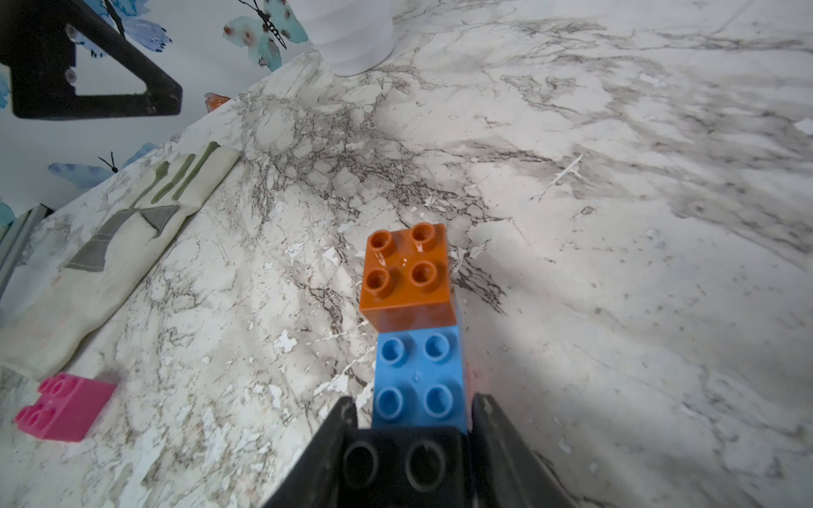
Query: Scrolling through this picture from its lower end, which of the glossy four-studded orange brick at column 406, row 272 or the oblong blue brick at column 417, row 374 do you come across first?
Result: the oblong blue brick
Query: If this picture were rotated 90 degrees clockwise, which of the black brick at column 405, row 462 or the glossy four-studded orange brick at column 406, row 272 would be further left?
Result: the black brick
